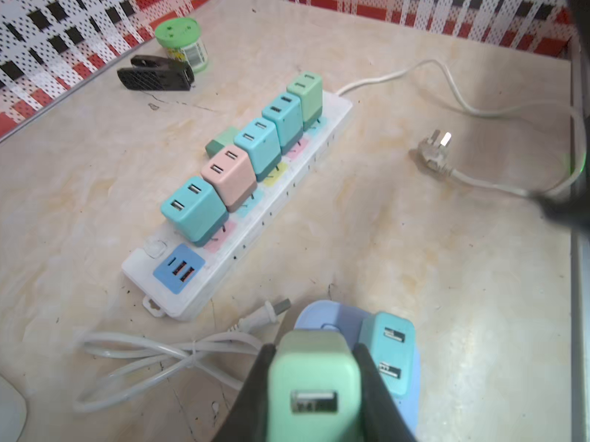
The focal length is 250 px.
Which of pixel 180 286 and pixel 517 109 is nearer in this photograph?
pixel 180 286

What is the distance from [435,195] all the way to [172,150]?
34.0cm

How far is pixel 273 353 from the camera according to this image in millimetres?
90

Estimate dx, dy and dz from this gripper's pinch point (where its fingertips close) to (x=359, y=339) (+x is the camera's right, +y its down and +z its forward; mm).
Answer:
(37, 24, 71)

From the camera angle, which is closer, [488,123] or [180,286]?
[180,286]

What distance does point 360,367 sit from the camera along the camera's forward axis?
79 millimetres

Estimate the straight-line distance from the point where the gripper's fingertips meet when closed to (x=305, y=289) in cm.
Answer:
14.6

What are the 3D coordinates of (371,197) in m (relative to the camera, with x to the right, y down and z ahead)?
(0.089, -0.025, 0.282)

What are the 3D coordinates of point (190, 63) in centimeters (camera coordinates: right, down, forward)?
(-16.9, -24.0, 41.8)

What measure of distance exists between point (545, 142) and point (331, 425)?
1.360 feet

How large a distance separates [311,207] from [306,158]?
0.169 ft

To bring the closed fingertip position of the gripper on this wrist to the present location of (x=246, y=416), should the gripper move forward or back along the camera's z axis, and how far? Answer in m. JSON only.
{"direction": "back", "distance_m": 0.031}

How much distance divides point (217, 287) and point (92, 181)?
0.23 m

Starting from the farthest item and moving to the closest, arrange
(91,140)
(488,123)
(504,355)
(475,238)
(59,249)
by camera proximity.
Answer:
(91,140) > (488,123) > (59,249) > (475,238) > (504,355)

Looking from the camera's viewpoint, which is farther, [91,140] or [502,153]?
[91,140]

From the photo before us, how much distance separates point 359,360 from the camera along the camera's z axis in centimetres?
8.2

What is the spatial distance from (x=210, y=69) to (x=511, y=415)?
55.2 centimetres

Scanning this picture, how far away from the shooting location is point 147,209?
304 mm

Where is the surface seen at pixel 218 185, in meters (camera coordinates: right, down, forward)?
(-0.064, -0.029, 0.216)

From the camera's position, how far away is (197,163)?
1.090ft

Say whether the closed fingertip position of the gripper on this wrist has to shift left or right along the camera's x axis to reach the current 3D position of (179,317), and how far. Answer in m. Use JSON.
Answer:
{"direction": "left", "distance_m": 0.102}

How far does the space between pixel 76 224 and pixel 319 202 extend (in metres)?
0.28

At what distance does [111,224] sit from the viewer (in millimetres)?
299

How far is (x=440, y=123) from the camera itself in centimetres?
32.7

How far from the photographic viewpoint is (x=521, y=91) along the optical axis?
0.34 meters

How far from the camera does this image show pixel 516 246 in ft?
0.78

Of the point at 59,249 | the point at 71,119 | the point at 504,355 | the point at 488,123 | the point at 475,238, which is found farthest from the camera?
the point at 71,119
